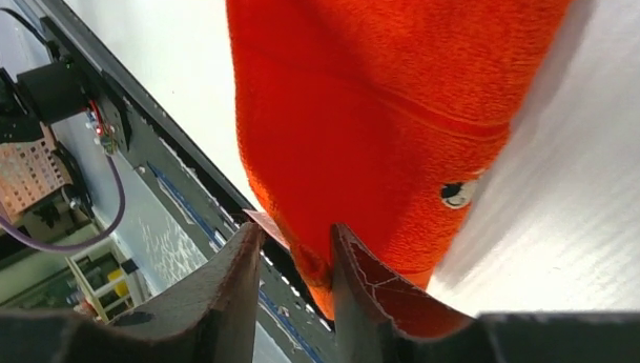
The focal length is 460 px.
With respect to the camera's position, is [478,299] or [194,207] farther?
[194,207]

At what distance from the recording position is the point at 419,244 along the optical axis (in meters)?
0.186

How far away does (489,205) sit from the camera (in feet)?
0.582

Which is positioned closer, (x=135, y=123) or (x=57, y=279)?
(x=135, y=123)

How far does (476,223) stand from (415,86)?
0.064m

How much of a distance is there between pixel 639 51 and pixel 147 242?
2.216 feet

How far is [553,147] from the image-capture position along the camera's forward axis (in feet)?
0.483

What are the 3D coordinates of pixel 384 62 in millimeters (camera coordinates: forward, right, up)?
(165, 23, 43)

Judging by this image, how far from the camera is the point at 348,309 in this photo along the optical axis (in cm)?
9.3

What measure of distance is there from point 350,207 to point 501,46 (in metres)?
0.086

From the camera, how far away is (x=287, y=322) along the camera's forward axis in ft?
1.292

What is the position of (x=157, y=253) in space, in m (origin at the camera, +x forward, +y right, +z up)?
(0.663, -0.242, -0.106)

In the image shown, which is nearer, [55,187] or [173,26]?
[173,26]

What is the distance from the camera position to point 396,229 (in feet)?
0.615

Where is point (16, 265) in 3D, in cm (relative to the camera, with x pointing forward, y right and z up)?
(347.7, -241.6, -66.9)

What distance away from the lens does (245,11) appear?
0.611 feet

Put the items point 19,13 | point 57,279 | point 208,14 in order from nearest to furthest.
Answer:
point 208,14 < point 19,13 < point 57,279

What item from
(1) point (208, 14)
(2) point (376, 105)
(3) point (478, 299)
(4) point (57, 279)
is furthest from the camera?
(4) point (57, 279)

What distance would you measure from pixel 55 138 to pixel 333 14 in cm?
88.7

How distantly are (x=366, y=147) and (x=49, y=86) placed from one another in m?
0.428

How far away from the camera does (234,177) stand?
343 mm

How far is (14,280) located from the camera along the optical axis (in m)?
3.449

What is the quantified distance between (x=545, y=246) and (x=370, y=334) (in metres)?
0.124
